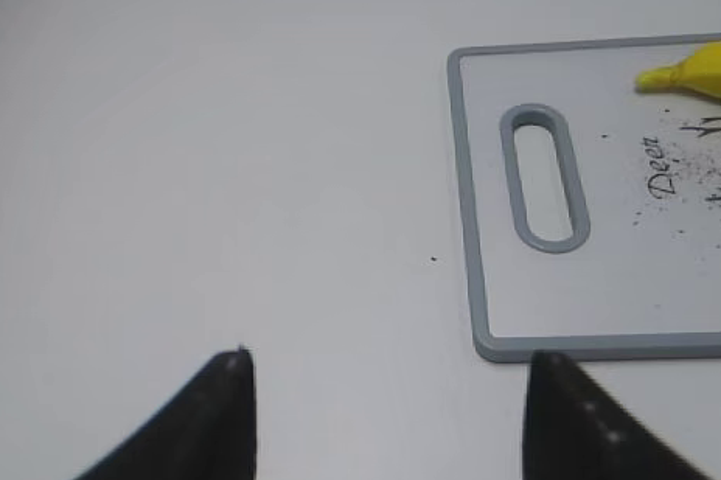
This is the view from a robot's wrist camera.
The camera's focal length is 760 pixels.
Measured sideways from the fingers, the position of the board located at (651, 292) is 13.4 centimeters right.
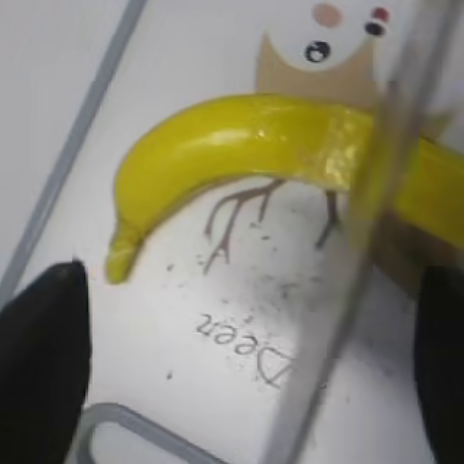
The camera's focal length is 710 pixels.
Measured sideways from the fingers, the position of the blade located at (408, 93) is 7.0 centimeters right.
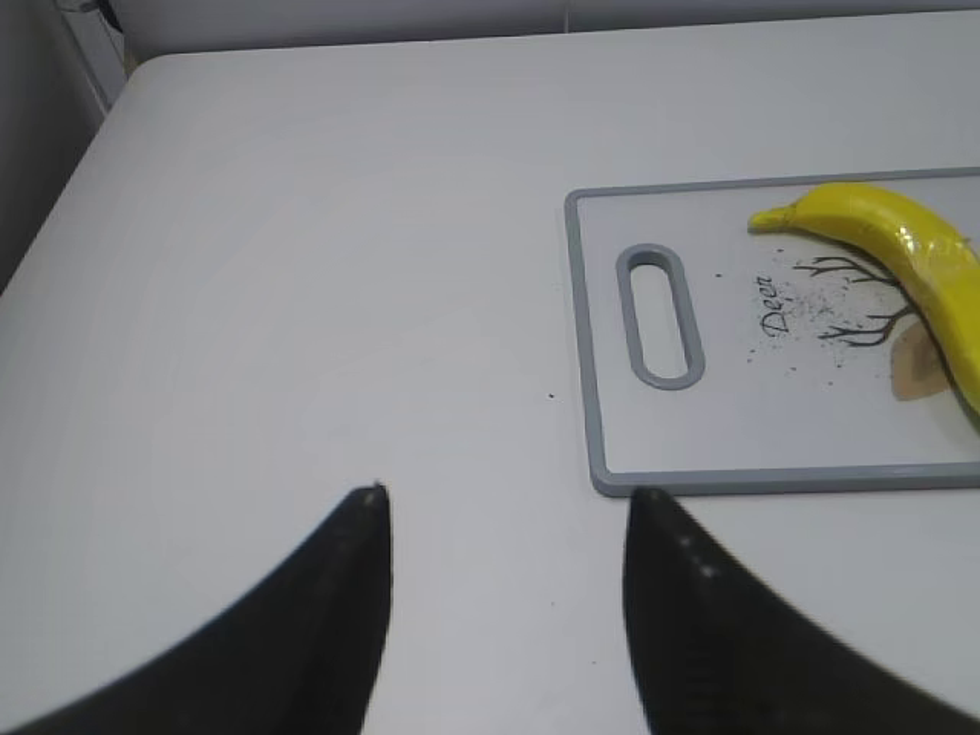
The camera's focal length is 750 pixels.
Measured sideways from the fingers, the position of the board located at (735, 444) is 11.8 centimeters right.
